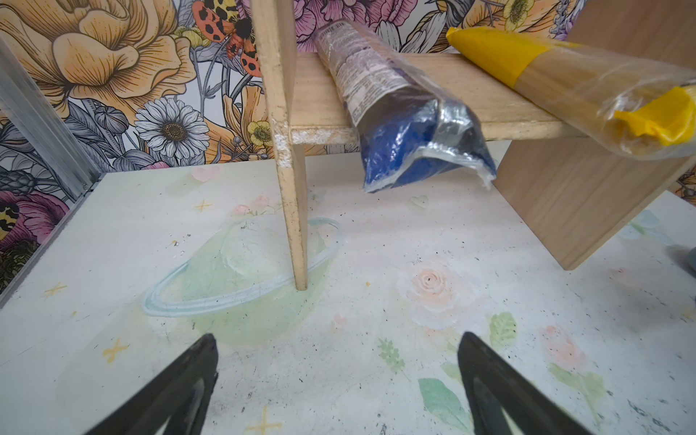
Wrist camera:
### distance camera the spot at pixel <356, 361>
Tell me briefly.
The depth of the spot at pixel <356, 361> is 26.6 cm.

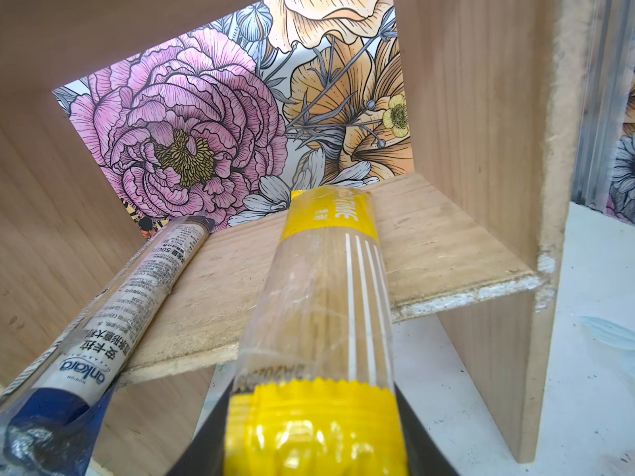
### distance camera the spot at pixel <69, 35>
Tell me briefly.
The depth of the spot at pixel <69, 35> is 18.3 cm.

